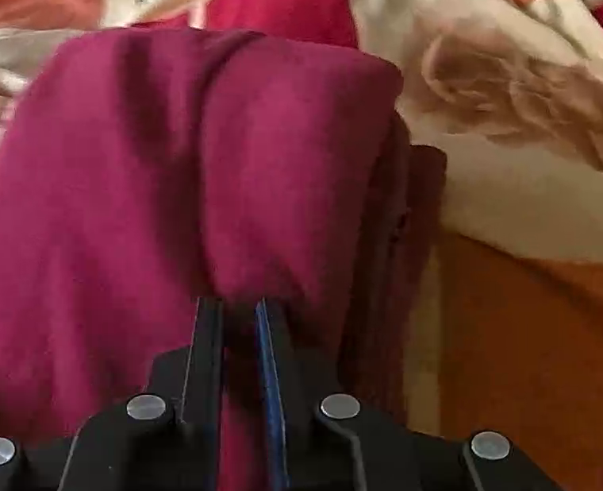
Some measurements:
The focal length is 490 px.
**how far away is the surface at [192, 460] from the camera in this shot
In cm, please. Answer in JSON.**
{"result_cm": 7.4}

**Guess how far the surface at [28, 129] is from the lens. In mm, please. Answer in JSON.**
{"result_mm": 188}

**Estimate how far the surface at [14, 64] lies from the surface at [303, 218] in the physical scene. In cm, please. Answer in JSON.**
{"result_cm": 39.7}

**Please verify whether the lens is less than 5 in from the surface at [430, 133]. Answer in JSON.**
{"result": false}

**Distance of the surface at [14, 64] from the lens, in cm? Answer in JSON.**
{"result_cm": 37.9}

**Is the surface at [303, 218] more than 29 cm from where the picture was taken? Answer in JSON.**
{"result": false}

